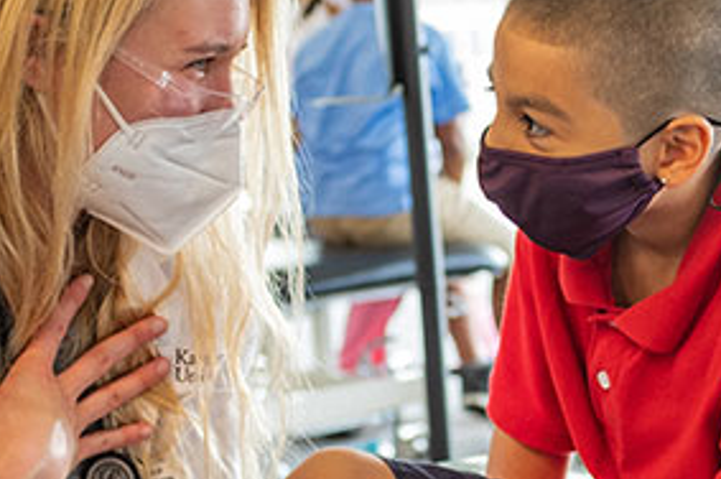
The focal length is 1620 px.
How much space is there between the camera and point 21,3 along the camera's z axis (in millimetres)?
1388

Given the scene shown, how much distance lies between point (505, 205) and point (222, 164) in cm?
29

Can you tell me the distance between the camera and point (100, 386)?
1555 mm

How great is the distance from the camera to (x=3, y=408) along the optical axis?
137cm

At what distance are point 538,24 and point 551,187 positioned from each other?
158 mm

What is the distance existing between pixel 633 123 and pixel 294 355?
430mm

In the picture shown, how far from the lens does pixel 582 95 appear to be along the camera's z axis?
1.59 m

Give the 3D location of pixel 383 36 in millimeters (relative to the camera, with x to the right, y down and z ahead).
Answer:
(48, -433, 3506)

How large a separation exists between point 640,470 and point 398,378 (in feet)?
9.10

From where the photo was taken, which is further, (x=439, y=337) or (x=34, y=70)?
(x=439, y=337)

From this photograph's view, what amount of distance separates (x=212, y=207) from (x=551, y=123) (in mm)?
344

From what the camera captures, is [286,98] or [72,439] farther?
[286,98]

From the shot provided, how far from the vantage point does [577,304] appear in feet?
5.67

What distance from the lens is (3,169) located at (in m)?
1.42

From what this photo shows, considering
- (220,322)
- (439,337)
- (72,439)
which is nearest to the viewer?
(72,439)

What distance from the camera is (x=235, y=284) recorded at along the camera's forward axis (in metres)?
1.67

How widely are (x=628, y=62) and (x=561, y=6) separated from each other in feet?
0.27

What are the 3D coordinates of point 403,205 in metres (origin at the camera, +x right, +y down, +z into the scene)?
(0.13, -0.10, 4.73)

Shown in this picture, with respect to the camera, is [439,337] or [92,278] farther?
[439,337]

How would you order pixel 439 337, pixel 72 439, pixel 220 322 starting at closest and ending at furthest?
pixel 72 439 → pixel 220 322 → pixel 439 337

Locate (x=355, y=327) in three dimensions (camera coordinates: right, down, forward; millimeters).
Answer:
(-17, 292, 5386)

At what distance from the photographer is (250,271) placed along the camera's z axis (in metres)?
1.69

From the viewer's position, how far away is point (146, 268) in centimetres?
165
